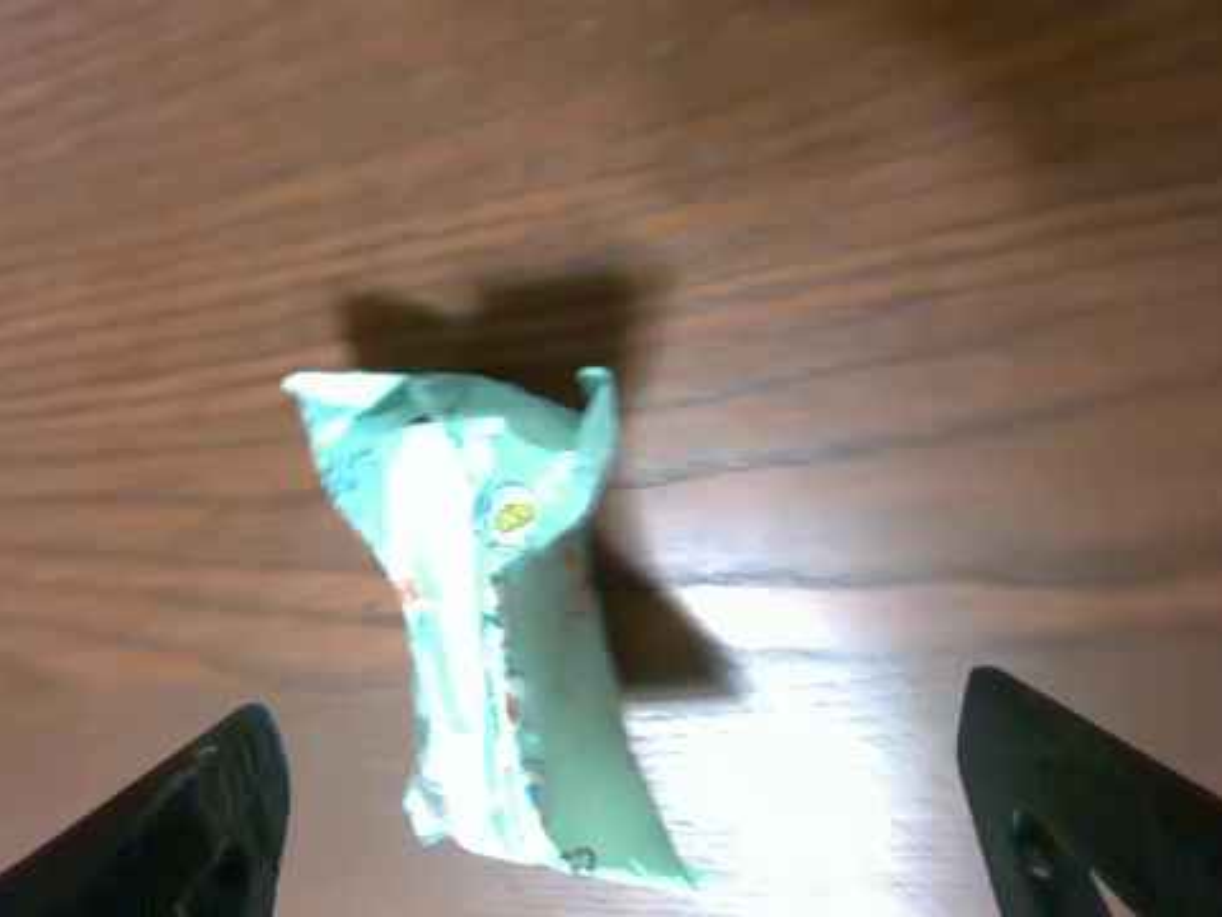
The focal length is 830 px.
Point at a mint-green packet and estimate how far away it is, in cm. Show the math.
Position in the image: (462, 467)
Endpoints: (446, 375), (527, 862)
Apparent span = sqrt((527 - 446)^2 + (862 - 375)^2) = 494 px
Physical span: about 9.6 cm
Distance = focal length * physical span / apparent span = 830 * 9.6 / 494 = 16.1 cm
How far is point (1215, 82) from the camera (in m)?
0.14
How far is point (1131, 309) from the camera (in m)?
0.15
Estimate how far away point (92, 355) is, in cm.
21.9
